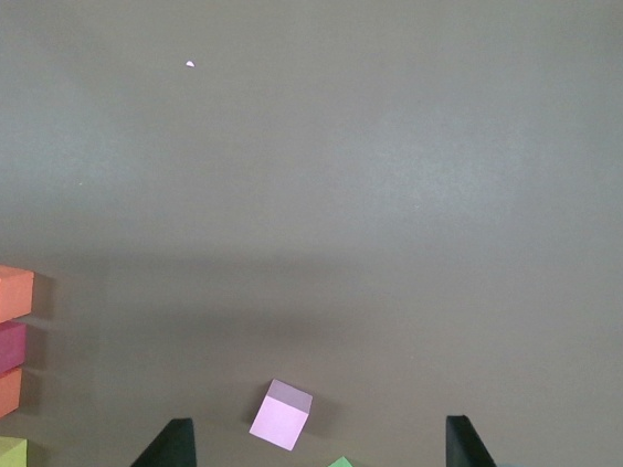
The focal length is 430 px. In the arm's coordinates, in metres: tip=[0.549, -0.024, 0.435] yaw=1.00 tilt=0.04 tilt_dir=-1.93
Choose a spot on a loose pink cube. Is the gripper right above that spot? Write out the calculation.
Loose pink cube: at (281, 416)
Where the gripper would land: (350, 270)
Error right in the picture ≈ -0.093 m
Error up in the picture ≈ -0.190 m
Picture right, in the arm's axes = (cos(yaw), sin(yaw)) = (cos(1.00), sin(1.00)) = (0.540, 0.841)
Picture up, in the arm's axes = (-sin(yaw), cos(yaw)) = (-0.841, 0.540)
Move = error right * picture right + error up * picture up = -0.093 * (0.540, 0.841) + (-0.190) * (-0.841, 0.540) = (0.110, -0.181) m
Target = tip + move = (0.549, -0.024) + (0.110, -0.181) = (0.659, -0.205) m
Distance to move = sqrt(0.110^2 + (-0.181)^2) = 0.212 m
Lined up (within 0.02 m)? 0.212 >= 0.02, so no
